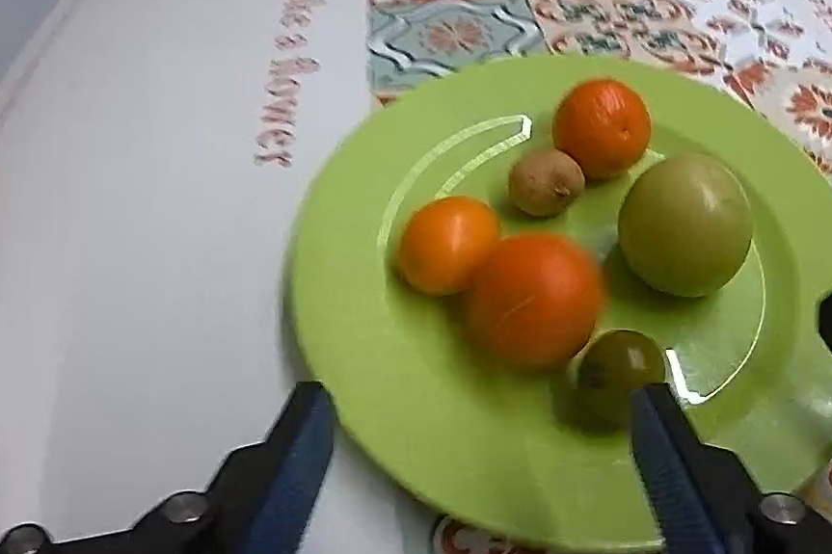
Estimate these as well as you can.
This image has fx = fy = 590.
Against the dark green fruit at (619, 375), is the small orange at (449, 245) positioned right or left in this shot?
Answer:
left
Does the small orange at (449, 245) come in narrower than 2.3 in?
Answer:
Yes.
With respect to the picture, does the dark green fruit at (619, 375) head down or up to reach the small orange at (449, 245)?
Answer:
up
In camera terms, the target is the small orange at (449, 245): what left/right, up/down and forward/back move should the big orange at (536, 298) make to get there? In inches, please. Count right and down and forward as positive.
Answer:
-1.0, -0.6, +0.6
